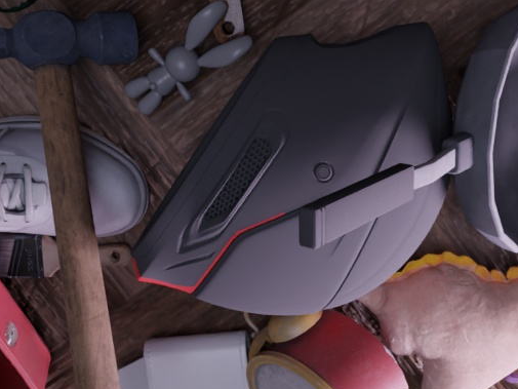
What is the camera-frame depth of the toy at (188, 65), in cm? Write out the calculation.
Edge pixels: (124, 88), (227, 8)
True size parallel to the image plane: about 10.1 cm
Size in the image = sqrt((227 - 124)^2 + (88 - 8)^2) = 130 px
Focal length: about 940 px
Distance from the camera = focal length * true size / size in the image = 940 * 10.1 / 130 = 73.0 cm
